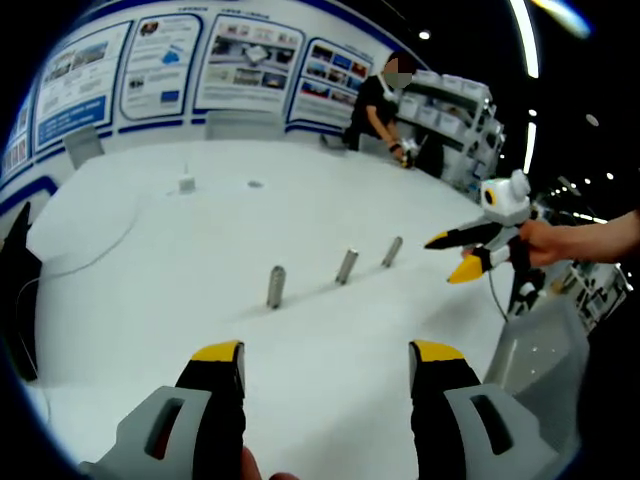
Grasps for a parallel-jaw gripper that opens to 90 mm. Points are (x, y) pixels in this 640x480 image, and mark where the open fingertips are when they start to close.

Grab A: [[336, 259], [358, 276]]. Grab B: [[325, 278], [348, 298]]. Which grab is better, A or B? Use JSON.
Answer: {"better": "A", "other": "misses"}

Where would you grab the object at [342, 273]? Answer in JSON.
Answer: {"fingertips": [[339, 255], [354, 281]]}

